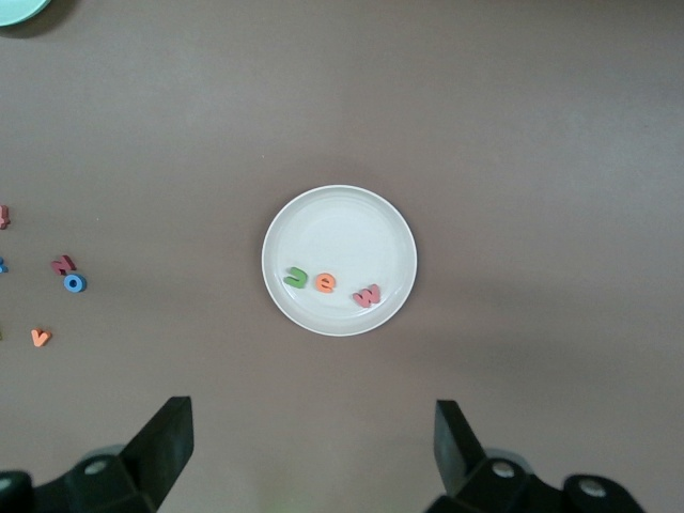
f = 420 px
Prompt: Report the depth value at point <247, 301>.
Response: From where the picture was taken, point <247, 301> is about 57.0 centimetres away.

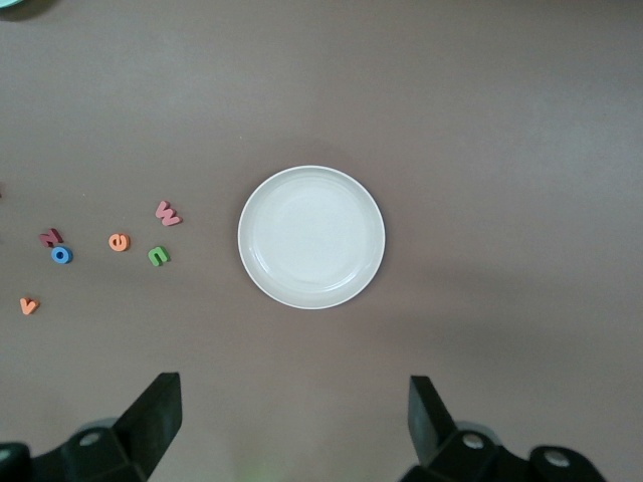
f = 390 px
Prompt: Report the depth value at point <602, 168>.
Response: From where the picture was taken, point <602, 168> is about 51.5 centimetres away.

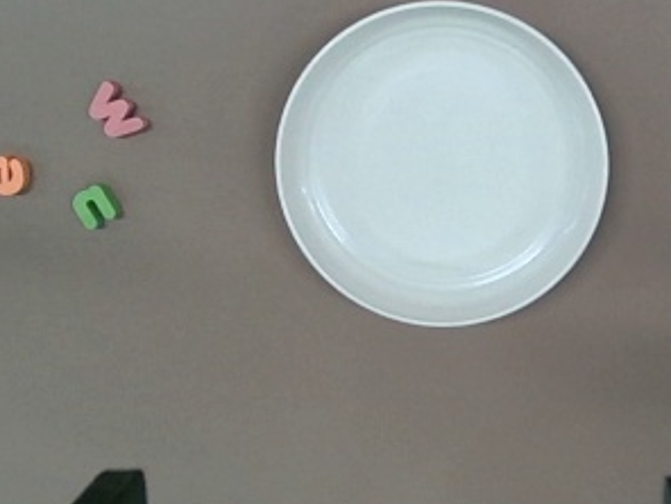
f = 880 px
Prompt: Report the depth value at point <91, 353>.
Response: From where the picture was taken, point <91, 353> is about 62.5 centimetres away.

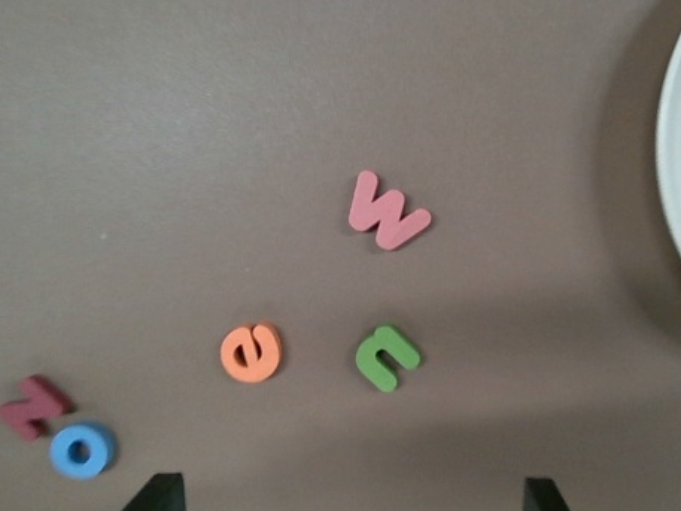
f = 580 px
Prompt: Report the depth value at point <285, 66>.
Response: From where the picture was taken, point <285, 66> is about 25.1 centimetres away.

